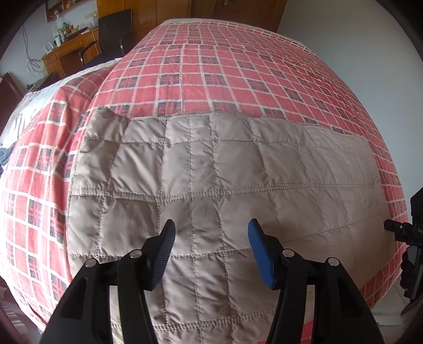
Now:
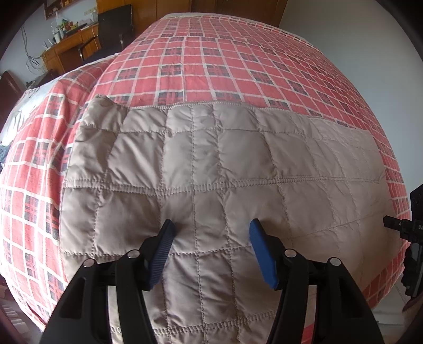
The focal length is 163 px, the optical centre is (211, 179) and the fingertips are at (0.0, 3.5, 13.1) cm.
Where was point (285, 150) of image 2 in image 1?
[277, 159]
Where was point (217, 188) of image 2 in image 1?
[212, 195]
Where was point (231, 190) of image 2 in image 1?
[225, 197]
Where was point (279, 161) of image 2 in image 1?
[271, 170]
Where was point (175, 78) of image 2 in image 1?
[174, 87]
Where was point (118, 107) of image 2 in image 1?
[119, 118]
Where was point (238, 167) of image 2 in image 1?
[232, 176]
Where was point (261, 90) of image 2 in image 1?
[257, 99]
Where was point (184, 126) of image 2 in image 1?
[182, 137]
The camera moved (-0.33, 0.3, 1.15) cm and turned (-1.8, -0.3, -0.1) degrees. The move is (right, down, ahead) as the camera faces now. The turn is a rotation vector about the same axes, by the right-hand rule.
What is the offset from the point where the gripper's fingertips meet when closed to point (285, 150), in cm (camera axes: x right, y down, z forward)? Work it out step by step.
Match in image 1: (277, 159)
Lens distortion: small
With the camera's turn undone = (277, 159) rotated by (1.8, 0.3, 0.1) degrees = (278, 154)
Disparity in x = 278 - 285 = -7 px, too small to triangulate
Depth by eye ≈ 16.2 cm
Right of the camera ≈ 8.0 cm
Down from the camera ≈ -3.2 cm
From the fingertips = (right, down, depth) - fingertips = (8.0, -3.2, 16.2) - (0.0, 3.5, 13.1) = (8.0, -6.7, 3.1) cm
Between the fingers? no
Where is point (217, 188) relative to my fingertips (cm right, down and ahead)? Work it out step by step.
Match in image 1: (212, 195)
Lens distortion: small
With the camera's turn undone = (212, 195) rotated by (1.8, 0.3, 0.1) degrees = (213, 190)
Disparity in x = 213 - 217 = -4 px, too small to triangulate
Depth by eye ≈ 13.6 cm
Right of the camera = (x - centre x) * depth / focal length = (217 - 211) * 13.6 / 163 = 0.5 cm
Down from the camera = (y - centre y) * depth / focal length = (188 - 179) * 13.6 / 163 = 0.8 cm
From the fingertips = (right, down, depth) - fingertips = (0.5, 0.8, 13.6) - (0.0, 3.5, 13.1) = (0.5, -2.7, 0.5) cm
Between the fingers? no
